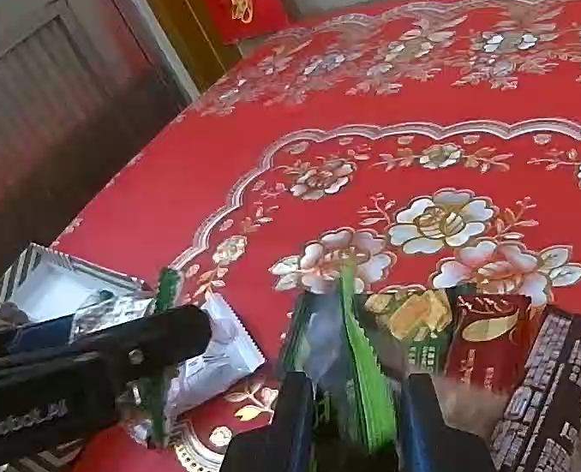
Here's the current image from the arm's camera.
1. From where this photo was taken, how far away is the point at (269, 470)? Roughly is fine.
Roughly 8 centimeters.
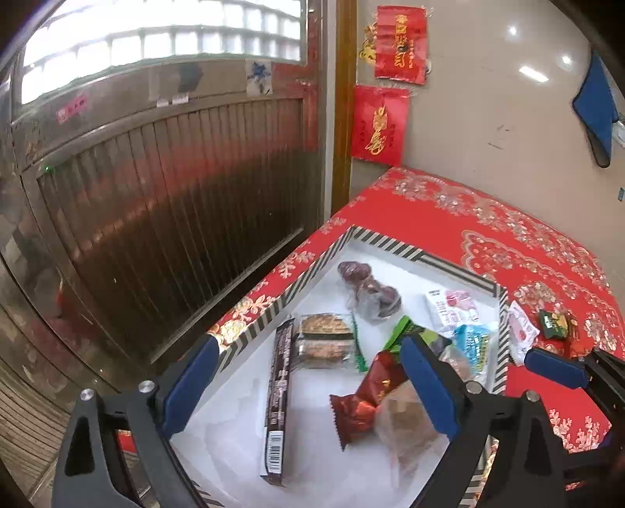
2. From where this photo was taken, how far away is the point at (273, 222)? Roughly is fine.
Roughly 63 centimeters.
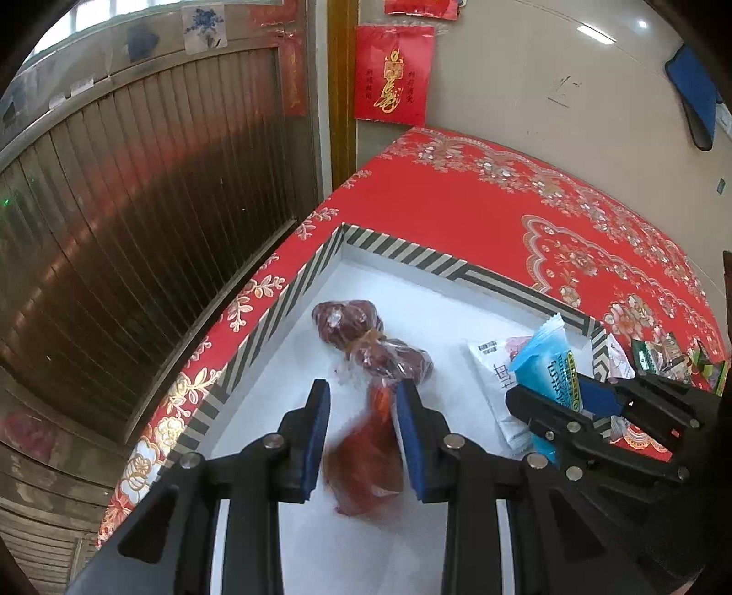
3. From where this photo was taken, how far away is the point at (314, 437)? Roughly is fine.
Roughly 9 centimeters.
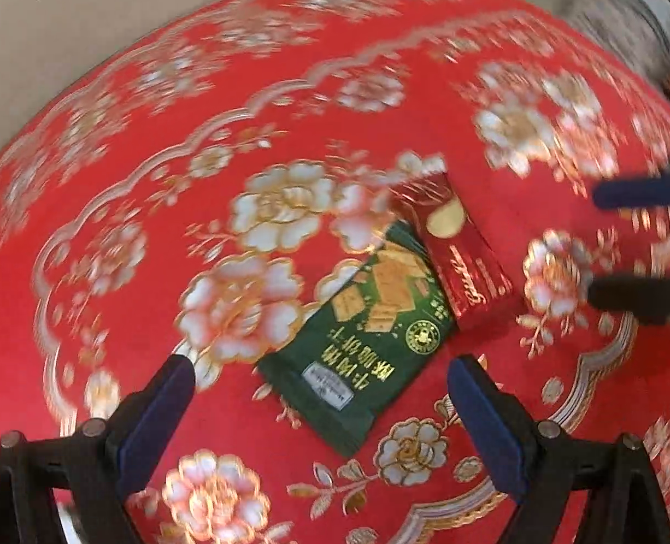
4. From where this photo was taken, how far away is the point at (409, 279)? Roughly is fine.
Roughly 14 centimeters.
